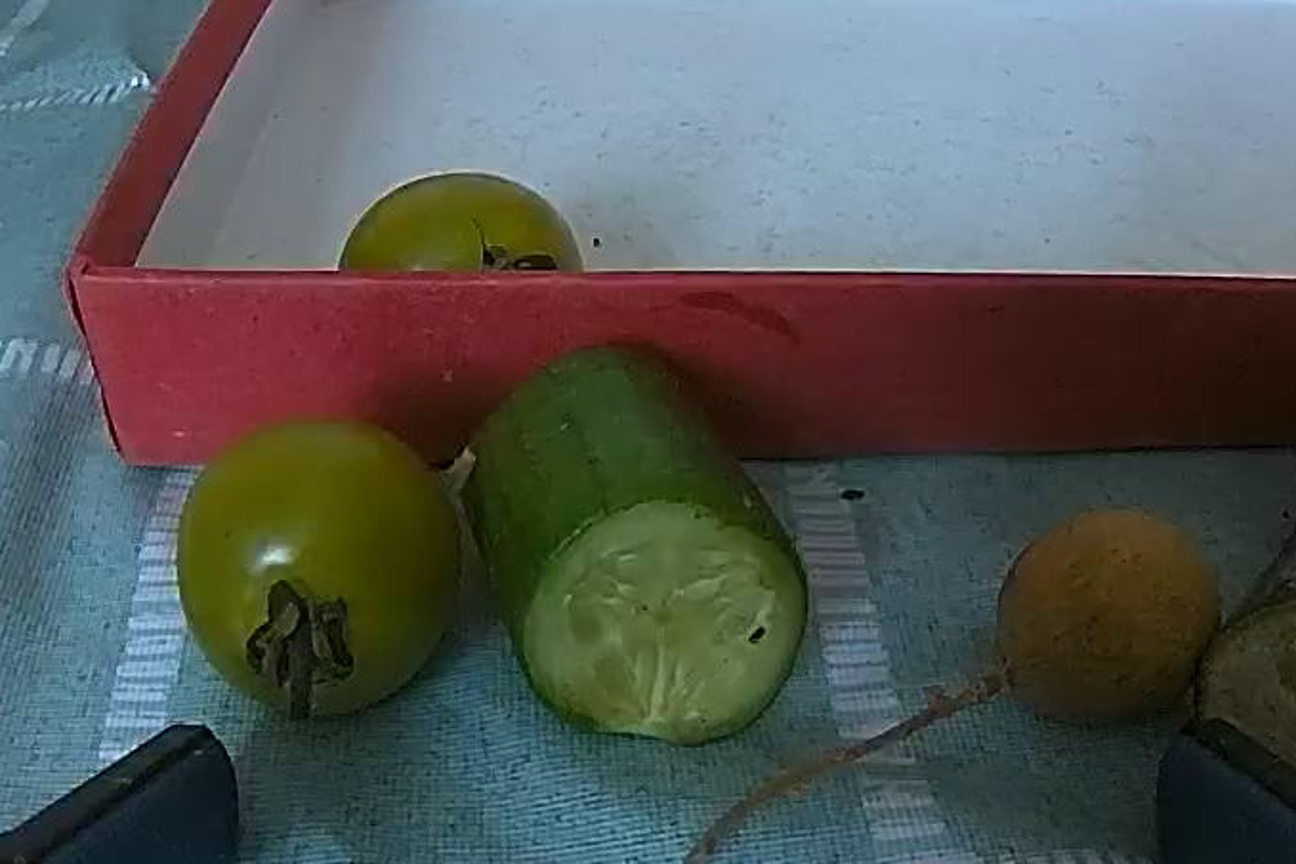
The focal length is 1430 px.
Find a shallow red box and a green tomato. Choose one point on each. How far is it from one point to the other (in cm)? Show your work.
Shallow red box: pixel (930, 149), depth ~ 28.0 cm
Green tomato: pixel (315, 555), depth ~ 15.0 cm
Gap in the image plane ~ 11.0 cm
Depth gap = 28.0 - 15.0 = 13.0 cm
Straight-line distance = sqrt(gap in the image plane**2 + depth gap**2) = sqrt(11.0**2 + 13.0**2) = 17.0 cm
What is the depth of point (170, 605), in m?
0.178
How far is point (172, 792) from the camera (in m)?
0.121
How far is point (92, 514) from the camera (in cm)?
19.2
